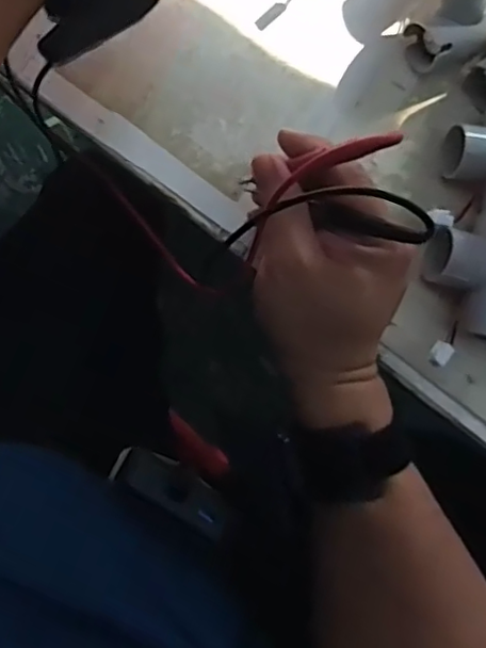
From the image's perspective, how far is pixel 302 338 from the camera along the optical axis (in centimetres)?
33.5

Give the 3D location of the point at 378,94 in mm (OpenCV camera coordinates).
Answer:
(90, -158, 412)

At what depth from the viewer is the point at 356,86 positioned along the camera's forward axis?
0.41 m

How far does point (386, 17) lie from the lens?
16.36 inches

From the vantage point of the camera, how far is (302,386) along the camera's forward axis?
13.59 inches

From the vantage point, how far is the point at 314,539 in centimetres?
39.0

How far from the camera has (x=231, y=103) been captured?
0.40 m

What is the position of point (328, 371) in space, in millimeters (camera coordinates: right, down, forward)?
(41, 18, 342)

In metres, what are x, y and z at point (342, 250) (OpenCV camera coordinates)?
(0.048, -0.042, 0.327)

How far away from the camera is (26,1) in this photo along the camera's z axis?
280 mm

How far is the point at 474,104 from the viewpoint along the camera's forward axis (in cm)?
42.0

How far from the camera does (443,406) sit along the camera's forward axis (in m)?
0.42
